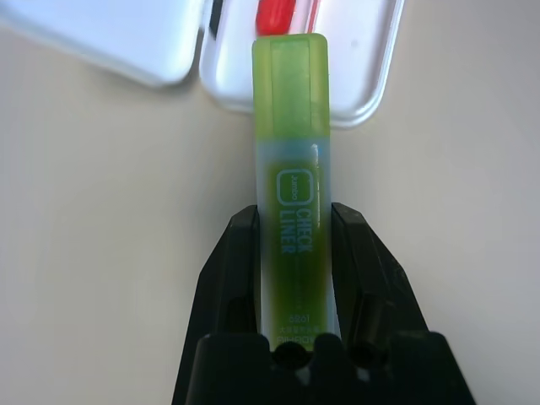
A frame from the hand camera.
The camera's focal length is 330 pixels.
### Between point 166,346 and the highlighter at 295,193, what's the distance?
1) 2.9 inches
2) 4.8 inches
2

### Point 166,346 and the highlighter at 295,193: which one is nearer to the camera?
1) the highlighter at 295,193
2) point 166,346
1

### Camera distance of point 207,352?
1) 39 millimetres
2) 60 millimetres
2

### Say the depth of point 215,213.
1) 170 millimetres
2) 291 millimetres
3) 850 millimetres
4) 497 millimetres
1

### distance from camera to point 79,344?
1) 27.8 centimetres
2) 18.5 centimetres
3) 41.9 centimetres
2

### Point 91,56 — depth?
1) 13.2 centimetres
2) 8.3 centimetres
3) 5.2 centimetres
1

